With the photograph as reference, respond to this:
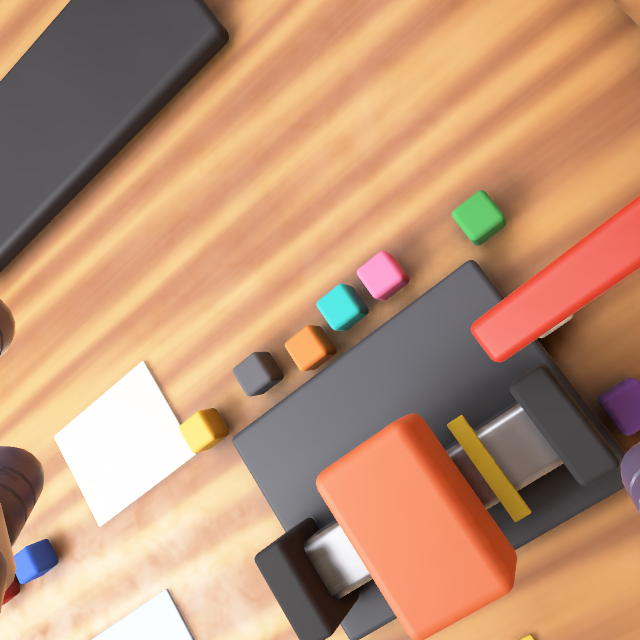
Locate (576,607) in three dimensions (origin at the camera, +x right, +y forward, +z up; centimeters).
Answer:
(17.6, 39.5, -19.7)

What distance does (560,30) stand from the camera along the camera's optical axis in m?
0.412

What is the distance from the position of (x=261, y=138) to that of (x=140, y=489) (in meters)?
0.331

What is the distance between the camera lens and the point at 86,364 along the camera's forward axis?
55.5 cm

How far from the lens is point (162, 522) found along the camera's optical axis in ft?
1.698

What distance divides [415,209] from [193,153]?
8.35 inches

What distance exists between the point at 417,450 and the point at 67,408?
0.384 meters

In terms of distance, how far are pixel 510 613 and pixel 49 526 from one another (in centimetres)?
42.8

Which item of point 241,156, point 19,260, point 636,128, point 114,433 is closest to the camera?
point 636,128

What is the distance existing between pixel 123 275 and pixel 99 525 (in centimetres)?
23.5

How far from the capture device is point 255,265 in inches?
19.43

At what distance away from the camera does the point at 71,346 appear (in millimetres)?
563

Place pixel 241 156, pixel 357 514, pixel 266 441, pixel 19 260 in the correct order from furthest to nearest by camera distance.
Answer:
1. pixel 19 260
2. pixel 241 156
3. pixel 266 441
4. pixel 357 514

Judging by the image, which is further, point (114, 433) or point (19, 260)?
point (19, 260)

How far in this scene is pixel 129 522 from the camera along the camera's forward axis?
1.740 ft

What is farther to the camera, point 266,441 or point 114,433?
point 114,433

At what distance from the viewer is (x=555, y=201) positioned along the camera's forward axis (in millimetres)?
409

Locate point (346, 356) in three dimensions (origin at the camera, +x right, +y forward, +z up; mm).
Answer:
(20, 437, -28)

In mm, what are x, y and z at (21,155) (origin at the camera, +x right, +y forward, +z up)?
(-292, 564, 161)

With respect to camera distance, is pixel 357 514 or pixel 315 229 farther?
pixel 315 229

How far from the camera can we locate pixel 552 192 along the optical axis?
0.410m

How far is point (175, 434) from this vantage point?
513mm

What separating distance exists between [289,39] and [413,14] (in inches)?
4.18
